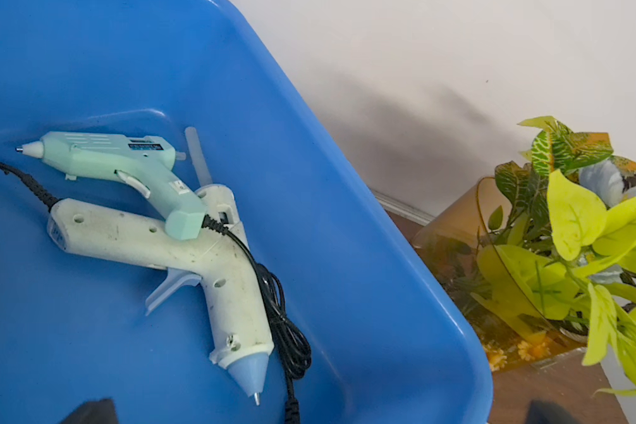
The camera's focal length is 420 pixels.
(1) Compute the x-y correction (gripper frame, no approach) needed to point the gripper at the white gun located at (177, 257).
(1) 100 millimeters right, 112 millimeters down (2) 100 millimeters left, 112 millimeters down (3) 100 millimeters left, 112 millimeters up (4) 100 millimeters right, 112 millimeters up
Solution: 2
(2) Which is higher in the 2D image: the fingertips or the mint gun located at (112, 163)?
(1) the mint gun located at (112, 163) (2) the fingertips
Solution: 1
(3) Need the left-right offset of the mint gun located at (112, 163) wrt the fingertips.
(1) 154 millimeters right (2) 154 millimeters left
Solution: 2
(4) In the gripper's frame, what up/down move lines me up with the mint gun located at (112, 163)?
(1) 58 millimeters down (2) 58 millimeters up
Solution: 1
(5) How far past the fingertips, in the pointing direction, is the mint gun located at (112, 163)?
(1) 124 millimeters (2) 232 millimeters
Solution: 2
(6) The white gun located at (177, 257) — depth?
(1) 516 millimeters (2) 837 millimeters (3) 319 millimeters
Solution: 3
